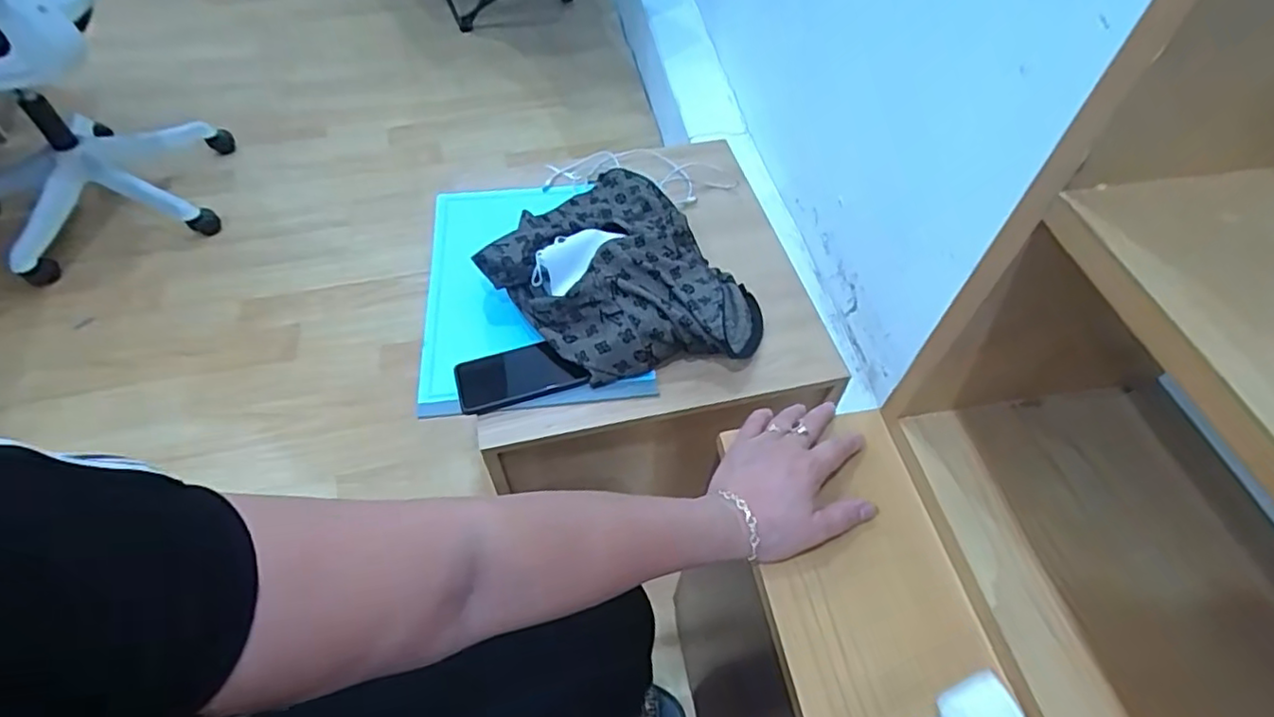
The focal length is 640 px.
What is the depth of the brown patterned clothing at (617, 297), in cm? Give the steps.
Edges: (596, 179), (751, 356)
Real size across the line of sight ~ 31.9 cm
Apparent size = sqrt((751 - 596)**2 + (356 - 179)**2) = 235 px
Distance from the camera = focal length * real size / apparent size = 640 * 31.9 / 235 = 86.9 cm
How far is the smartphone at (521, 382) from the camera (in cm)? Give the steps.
Edges: (460, 407), (589, 373)
Real size across the line of sight ~ 16.9 cm
Apparent size = sqrt((589 - 460)**2 + (407 - 373)**2) = 133 px
Distance from the camera = focal length * real size / apparent size = 640 * 16.9 / 133 = 81.3 cm
